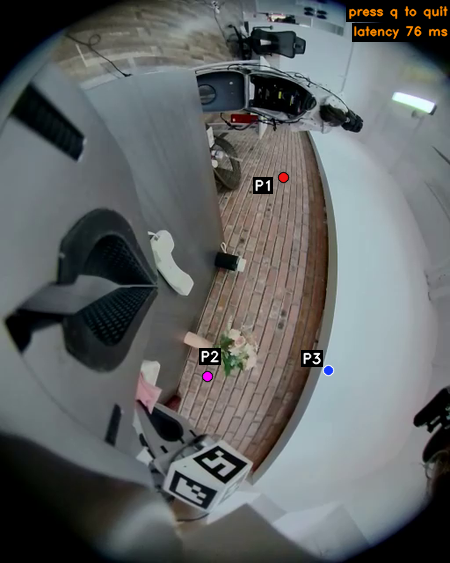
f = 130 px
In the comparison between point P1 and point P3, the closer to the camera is point P3.
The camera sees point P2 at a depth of 64 cm.
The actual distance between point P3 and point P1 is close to 156 cm.
